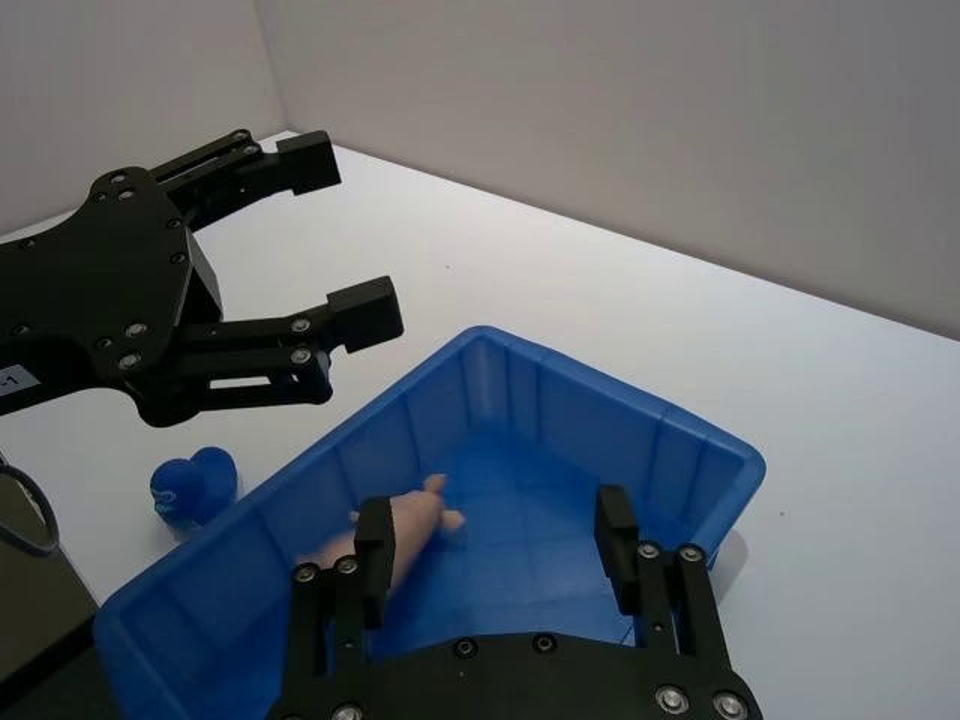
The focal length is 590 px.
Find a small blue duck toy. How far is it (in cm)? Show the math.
Pixel: (192, 486)
Endpoints: (155, 504), (237, 476)
Apparent size = √((237 − 155)² + (504 − 476)²) = 87 px
Actual size ≈ 4.7 cm
Depth = focal length × actual size / apparent size = 590 × 4.7 / 87 = 31.9 cm
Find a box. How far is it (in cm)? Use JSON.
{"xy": [600, 393], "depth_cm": 31.0}
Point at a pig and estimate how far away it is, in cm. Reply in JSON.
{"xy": [422, 519], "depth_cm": 30.8}
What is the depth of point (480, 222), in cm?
60.0
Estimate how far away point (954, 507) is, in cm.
31.9
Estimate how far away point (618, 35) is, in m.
0.47
